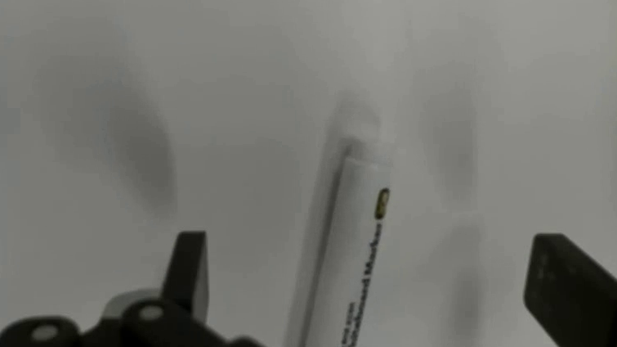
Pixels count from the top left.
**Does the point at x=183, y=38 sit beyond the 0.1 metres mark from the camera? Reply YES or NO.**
YES

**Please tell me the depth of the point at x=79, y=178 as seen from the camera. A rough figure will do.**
Around 0.17 metres

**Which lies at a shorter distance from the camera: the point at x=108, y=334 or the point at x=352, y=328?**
The point at x=108, y=334

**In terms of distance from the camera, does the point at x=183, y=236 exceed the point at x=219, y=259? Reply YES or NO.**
NO

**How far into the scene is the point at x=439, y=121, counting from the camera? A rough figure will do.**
Around 0.18 metres

